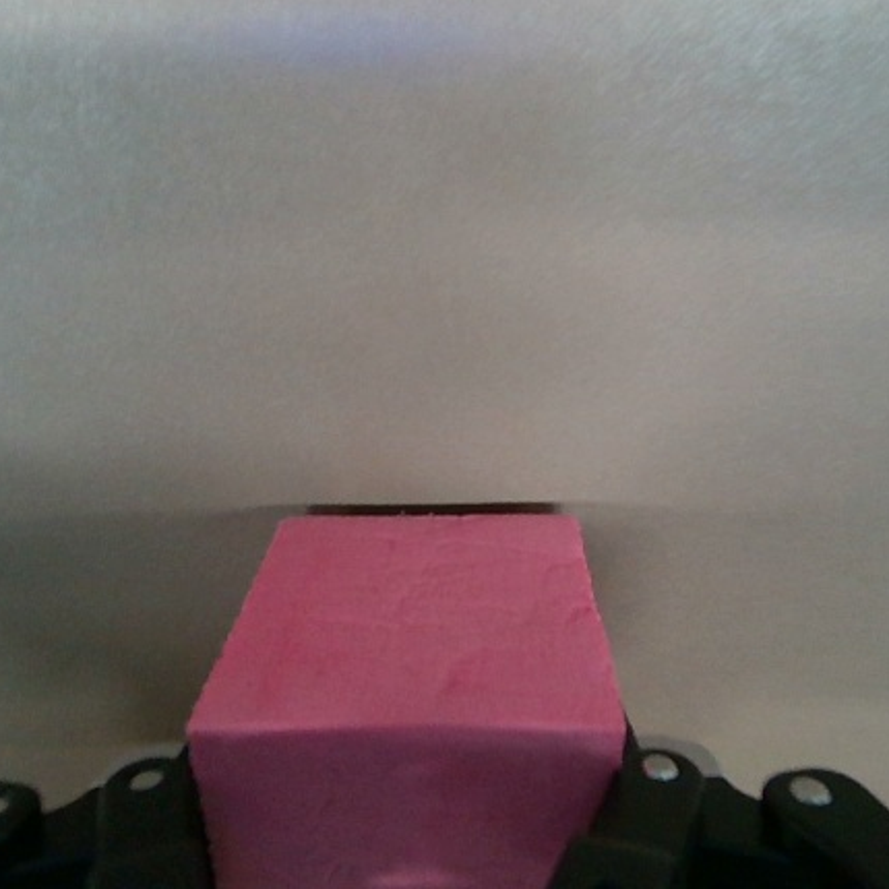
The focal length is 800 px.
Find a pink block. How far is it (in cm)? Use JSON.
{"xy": [404, 724], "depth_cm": 10.6}
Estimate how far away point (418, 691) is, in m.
0.11
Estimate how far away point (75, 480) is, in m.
0.17
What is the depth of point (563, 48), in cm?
13.4
